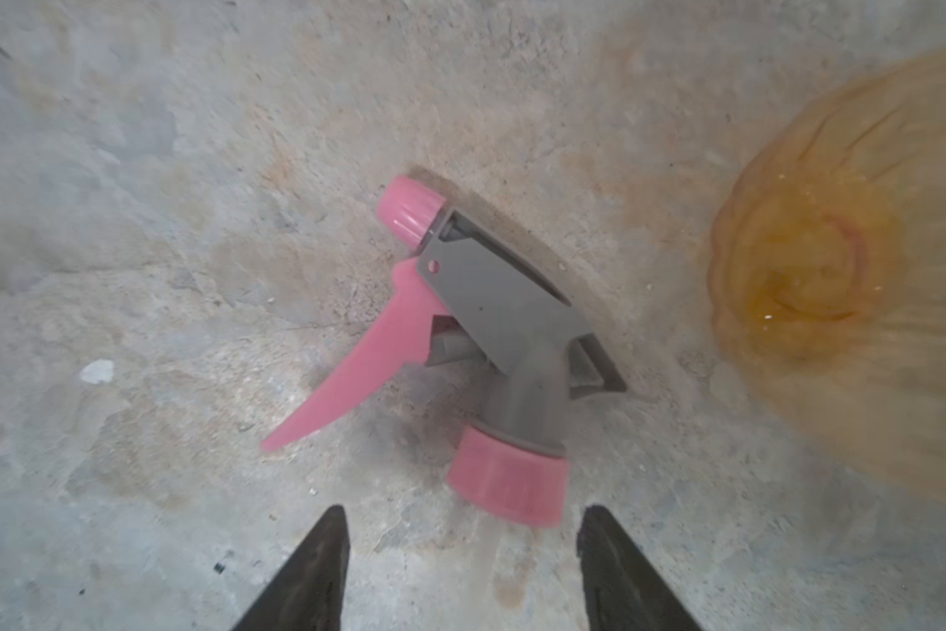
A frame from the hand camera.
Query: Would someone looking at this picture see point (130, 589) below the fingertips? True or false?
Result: True.
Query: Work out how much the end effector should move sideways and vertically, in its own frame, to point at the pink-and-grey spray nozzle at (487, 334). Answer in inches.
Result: Move the gripper 0.2 in right and 1.1 in up.
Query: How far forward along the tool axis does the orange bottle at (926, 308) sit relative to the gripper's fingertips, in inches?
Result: That'd be 2.4 in.
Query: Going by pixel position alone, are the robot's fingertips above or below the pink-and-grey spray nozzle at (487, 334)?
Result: In the photo, the robot's fingertips are below the pink-and-grey spray nozzle at (487, 334).
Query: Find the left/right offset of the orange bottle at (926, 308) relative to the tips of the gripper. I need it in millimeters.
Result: 151 mm right, more or less.
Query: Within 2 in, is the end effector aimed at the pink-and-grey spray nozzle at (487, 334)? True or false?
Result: true
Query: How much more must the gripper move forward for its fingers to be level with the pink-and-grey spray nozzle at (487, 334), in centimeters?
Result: Estimated 3.1 cm.
